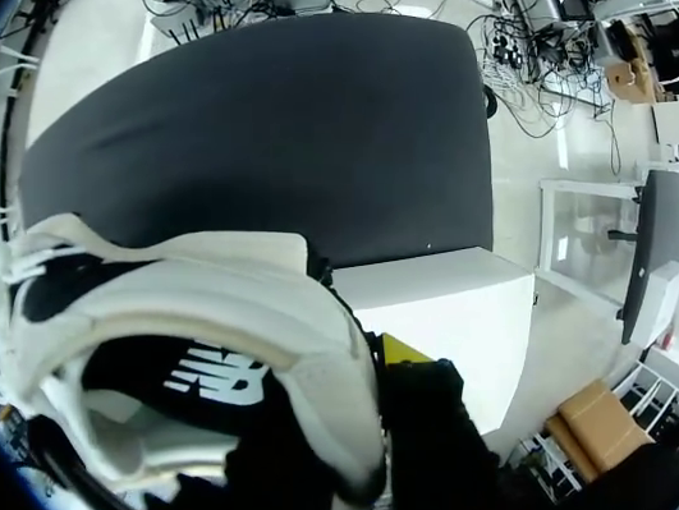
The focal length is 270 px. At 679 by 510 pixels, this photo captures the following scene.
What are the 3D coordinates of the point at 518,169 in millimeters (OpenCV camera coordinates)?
(917, -434, 1113)

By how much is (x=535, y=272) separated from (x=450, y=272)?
1.39 meters

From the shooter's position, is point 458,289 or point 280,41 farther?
point 280,41

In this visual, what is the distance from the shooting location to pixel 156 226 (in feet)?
1.20

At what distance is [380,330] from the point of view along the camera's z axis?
0.27 metres

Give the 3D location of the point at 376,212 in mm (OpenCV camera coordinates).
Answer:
(52, -60, 376)

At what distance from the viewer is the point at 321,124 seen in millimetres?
340

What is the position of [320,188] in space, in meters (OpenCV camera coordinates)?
(-0.027, -0.091, 0.364)

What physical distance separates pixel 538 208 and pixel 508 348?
129.9 centimetres

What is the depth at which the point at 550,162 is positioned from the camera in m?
1.10

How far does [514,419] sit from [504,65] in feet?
8.78

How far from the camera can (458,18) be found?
0.87m

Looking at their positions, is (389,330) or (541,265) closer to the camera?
(389,330)

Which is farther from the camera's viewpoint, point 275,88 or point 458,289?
point 275,88

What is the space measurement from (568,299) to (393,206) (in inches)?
72.74

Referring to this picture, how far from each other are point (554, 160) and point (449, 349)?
1.51m

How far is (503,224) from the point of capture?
46.80 inches

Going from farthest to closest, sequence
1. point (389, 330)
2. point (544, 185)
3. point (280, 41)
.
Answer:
1. point (544, 185)
2. point (280, 41)
3. point (389, 330)

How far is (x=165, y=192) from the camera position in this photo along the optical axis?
35.2 cm

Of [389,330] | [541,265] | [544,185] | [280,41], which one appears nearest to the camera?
[389,330]

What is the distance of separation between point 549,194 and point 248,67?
4.883ft

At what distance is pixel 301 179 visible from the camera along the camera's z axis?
359 millimetres

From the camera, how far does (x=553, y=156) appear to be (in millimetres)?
1094
